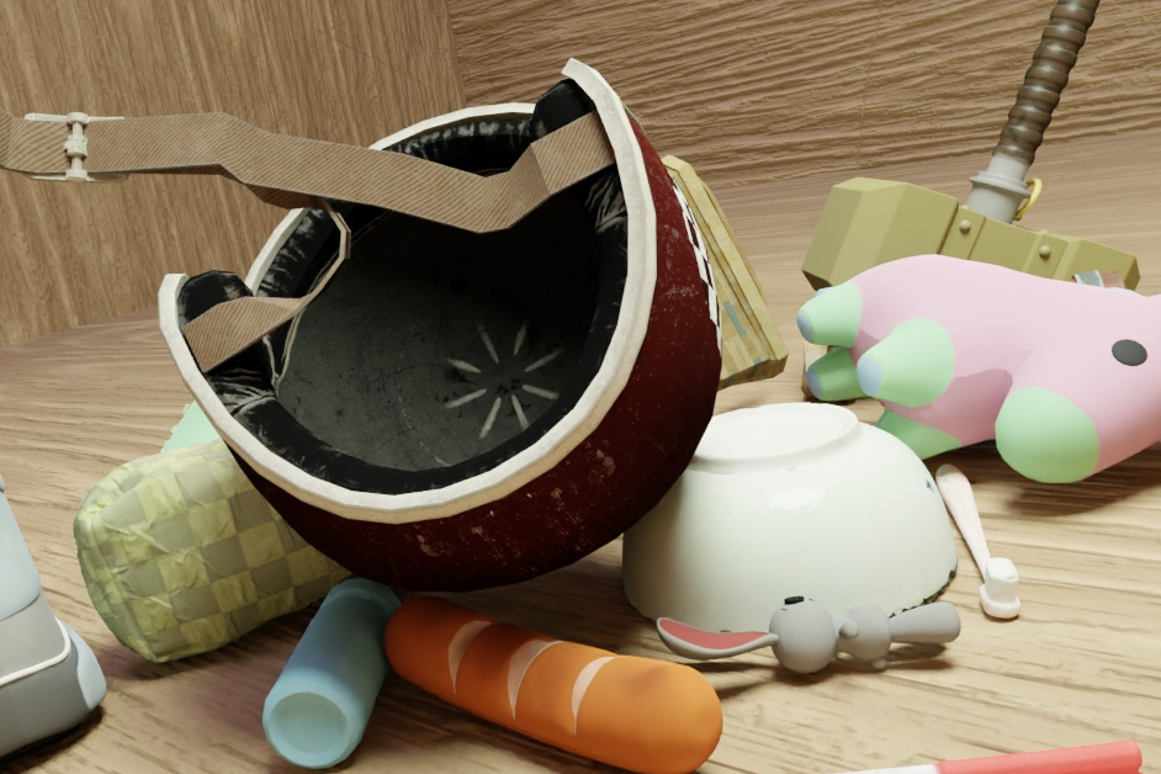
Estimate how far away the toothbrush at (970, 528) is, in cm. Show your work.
Edges: (952, 465), (1010, 620)
Actual size parallel to the image plane ≈ 7.8 cm
Size in pixels = sqrt((1010 - 952)^2 + (620 - 465)^2) = 165 px
Focal length ≈ 1130 px
Depth = focal length * actual size / size in pixels = 1130 * 7.8 / 165 = 53.4 cm
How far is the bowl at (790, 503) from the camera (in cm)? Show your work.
Edges: (622, 547), (946, 507)
Actual size parallel to the image plane ≈ 15.3 cm
Size in pixels = sqrt((946 - 622)^2 + (547 - 507)^2) = 326 px
Depth = focal length * actual size / size in pixels = 1130 * 15.3 / 326 = 53.0 cm
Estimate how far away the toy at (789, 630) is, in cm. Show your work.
Edges: (659, 633), (959, 633)
Actual size parallel to the image plane ≈ 11.7 cm
Size in pixels = 959 - 659 = 300 px
Depth = focal length * actual size / size in pixels = 1130 * 11.7 / 300 = 44.1 cm
